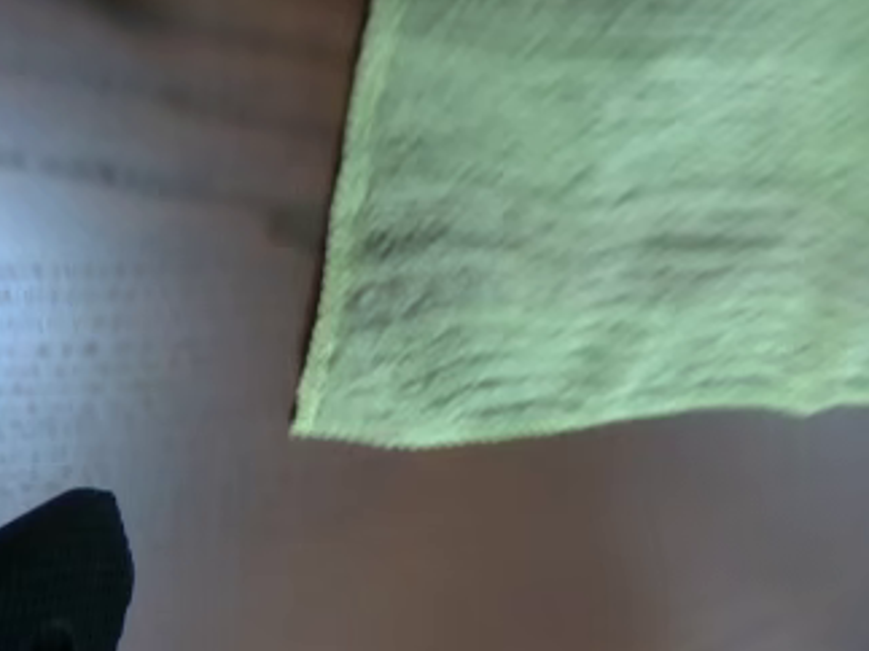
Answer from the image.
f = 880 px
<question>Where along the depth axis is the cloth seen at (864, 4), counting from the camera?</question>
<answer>17.8 cm</answer>
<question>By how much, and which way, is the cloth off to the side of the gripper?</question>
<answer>7.3 cm right</answer>
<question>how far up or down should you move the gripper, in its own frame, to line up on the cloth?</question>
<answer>3.3 cm up</answer>
